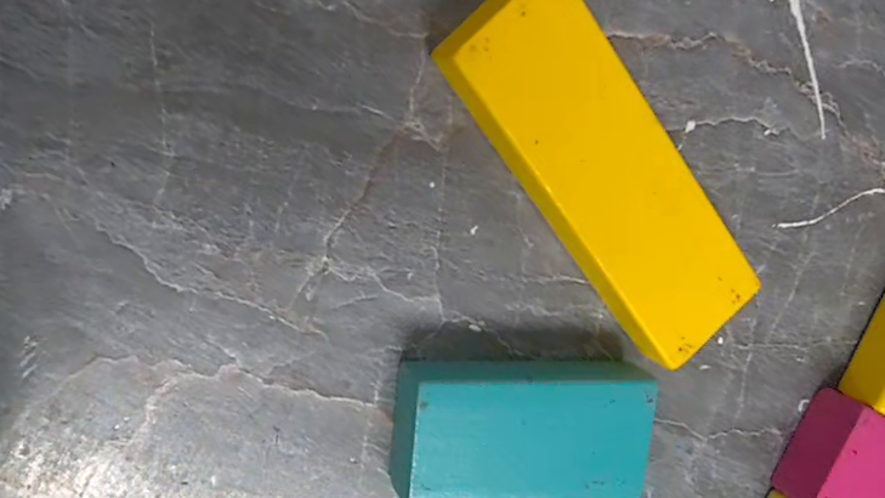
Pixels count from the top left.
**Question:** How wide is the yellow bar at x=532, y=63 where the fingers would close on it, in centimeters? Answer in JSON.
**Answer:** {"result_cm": 3.3}

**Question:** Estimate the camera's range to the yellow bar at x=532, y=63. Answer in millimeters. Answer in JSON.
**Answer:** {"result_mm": 175}

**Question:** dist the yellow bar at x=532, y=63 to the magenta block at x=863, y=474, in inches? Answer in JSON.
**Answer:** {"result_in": 5.4}

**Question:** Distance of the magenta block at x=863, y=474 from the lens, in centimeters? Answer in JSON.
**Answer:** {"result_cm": 21.1}

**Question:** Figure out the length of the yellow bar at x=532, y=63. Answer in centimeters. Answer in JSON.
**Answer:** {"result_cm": 9.2}

